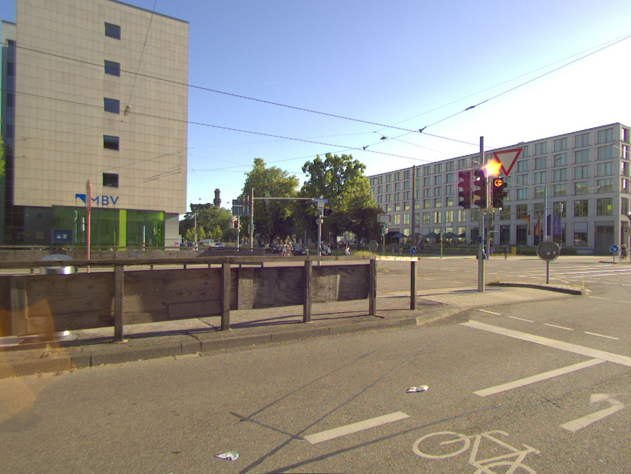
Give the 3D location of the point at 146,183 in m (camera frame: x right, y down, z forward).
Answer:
(-16.28, -4.91, 36.89)

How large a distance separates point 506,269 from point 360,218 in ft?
135

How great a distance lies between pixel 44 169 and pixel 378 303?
35.1m

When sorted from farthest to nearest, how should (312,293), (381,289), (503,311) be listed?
(381,289) > (503,311) > (312,293)

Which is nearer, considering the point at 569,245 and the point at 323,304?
the point at 323,304

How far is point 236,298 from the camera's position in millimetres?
5840

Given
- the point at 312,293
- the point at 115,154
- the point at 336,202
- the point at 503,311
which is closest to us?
the point at 312,293

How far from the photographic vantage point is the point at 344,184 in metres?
63.6

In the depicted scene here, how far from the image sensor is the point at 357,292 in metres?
7.14

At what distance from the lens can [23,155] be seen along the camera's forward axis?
3184 centimetres

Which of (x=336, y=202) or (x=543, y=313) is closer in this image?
(x=543, y=313)

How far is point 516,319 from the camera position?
761cm

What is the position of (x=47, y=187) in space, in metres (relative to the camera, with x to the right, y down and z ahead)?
(-23.00, -4.03, 32.70)

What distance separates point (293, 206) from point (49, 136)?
140 feet

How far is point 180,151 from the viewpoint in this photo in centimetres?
3858

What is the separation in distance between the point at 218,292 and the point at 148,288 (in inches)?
39.2

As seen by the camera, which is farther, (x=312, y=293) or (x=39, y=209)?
(x=39, y=209)

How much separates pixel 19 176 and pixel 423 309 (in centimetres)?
3647

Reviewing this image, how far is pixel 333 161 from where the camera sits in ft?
217

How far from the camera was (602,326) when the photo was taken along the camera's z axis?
7.08 metres

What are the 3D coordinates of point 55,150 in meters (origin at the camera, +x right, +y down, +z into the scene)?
(-22.47, -7.19, 33.02)

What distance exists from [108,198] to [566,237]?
8062cm

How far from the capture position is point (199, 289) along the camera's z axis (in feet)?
18.2
